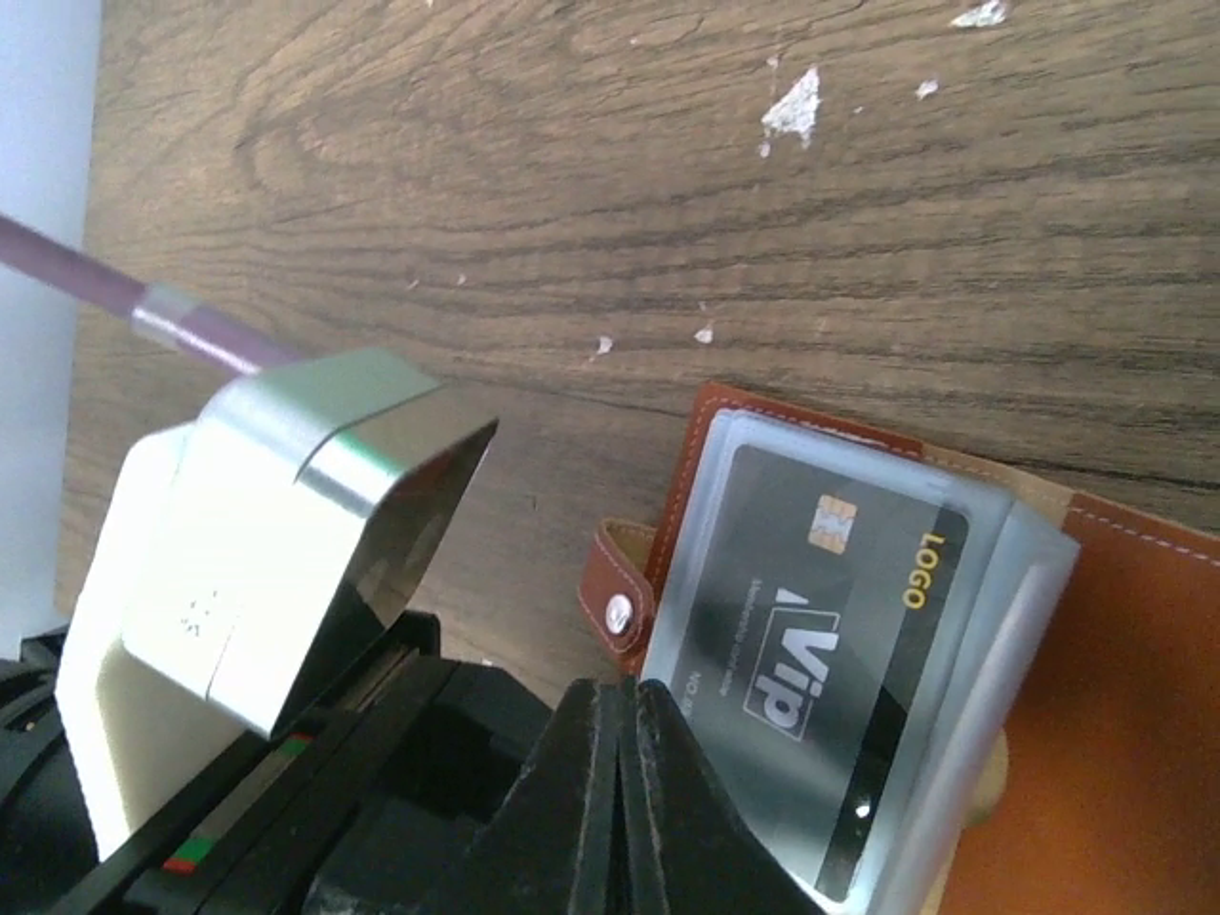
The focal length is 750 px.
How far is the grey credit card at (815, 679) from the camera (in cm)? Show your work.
True size ≈ 5.4 cm
Opposite edges: (682, 641), (909, 706)
Size in the image = √((909 - 682)² + (706 - 641)²) = 236 px
Distance = focal length × true size / size in the image = 750 × 5.4 / 236 = 17.2 cm
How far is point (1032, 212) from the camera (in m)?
0.15
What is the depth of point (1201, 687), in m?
0.12
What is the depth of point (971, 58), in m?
0.16
